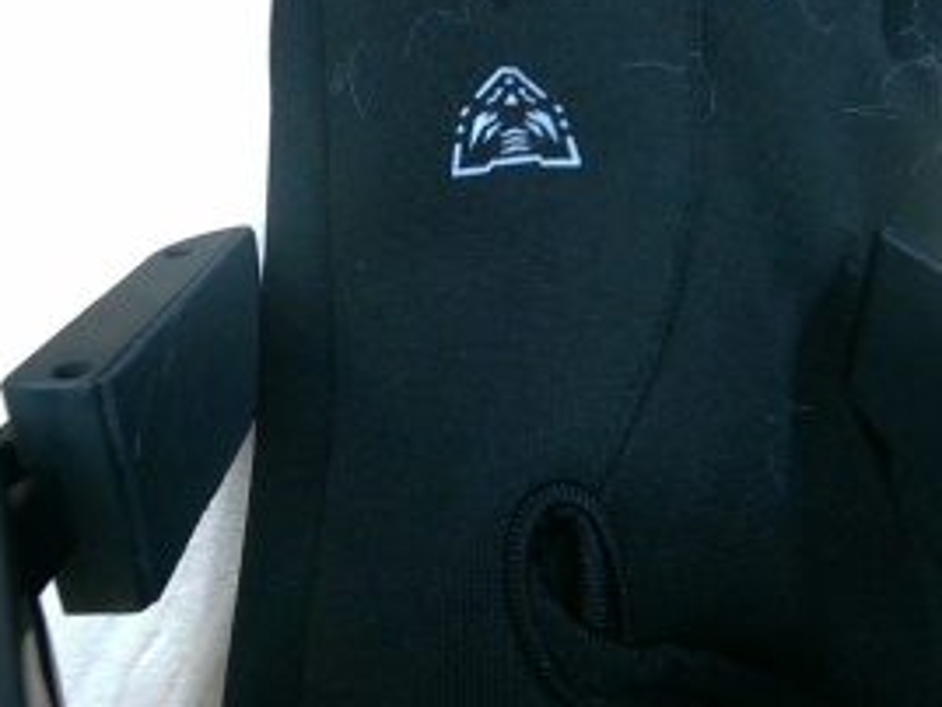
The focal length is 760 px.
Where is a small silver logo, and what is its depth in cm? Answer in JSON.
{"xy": [509, 120], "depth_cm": 10.4}
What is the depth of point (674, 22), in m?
0.111
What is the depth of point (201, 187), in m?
0.109
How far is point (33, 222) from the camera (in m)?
0.107
